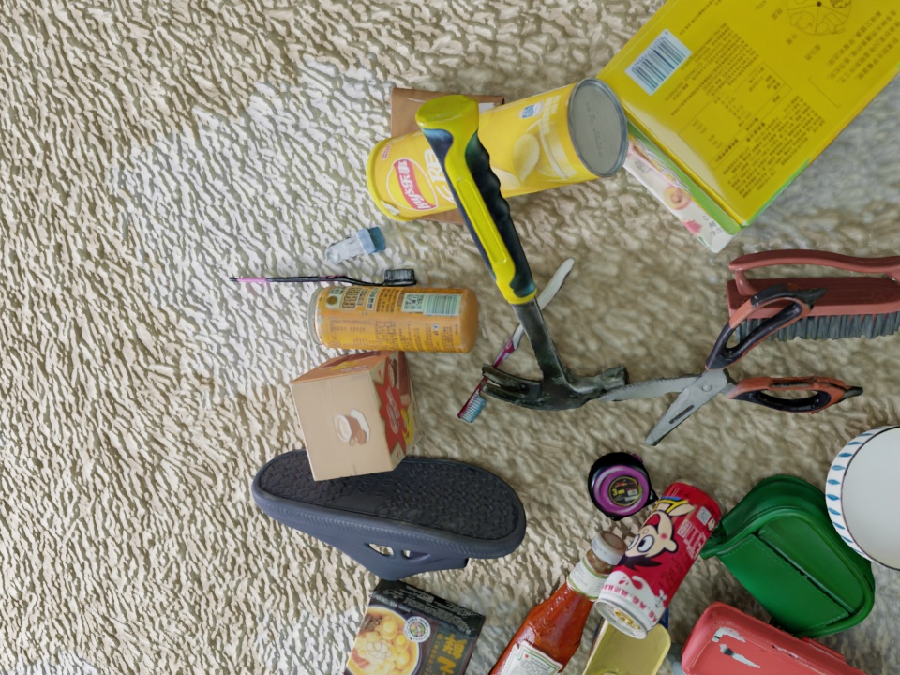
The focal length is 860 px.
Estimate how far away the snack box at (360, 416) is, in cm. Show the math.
Edges: (345, 355), (367, 474)
True size across the line of sight ~ 11.0 cm
Size in the image = sqrt((367 - 345)**2 + (474 - 355)**2) = 121 px
Distance from the camera = focal length * true size / size in the image = 860 * 11.0 / 121 = 78.2 cm
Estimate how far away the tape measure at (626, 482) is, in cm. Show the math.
Edges: (606, 454), (631, 515)
True size across the line of sight ~ 6.0 cm
Size in the image = sqrt((631 - 606)**2 + (515 - 454)**2) = 66 px
Distance from the camera = focal length * true size / size in the image = 860 * 6.0 / 66 = 78.2 cm
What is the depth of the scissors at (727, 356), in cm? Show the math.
Edges: (600, 396), (802, 317)
True size across the line of sight ~ 17.9 cm
Size in the image = sqrt((802 - 600)**2 + (396 - 317)**2) = 217 px
Distance from the camera = focal length * true size / size in the image = 860 * 17.9 / 217 = 70.9 cm
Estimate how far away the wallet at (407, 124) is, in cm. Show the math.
Edges: (445, 92), (445, 223)
True size across the line of sight ~ 11.5 cm
Size in the image = 223 - 92 = 131 px
Distance from the camera = focal length * true size / size in the image = 860 * 11.5 / 131 = 75.5 cm
